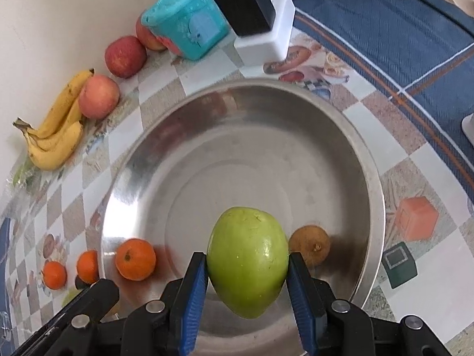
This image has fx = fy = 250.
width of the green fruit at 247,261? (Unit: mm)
37 mm
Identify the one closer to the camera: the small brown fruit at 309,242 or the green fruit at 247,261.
the green fruit
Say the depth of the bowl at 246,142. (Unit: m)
0.210 m
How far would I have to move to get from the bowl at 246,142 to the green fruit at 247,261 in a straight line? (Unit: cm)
13.0 cm
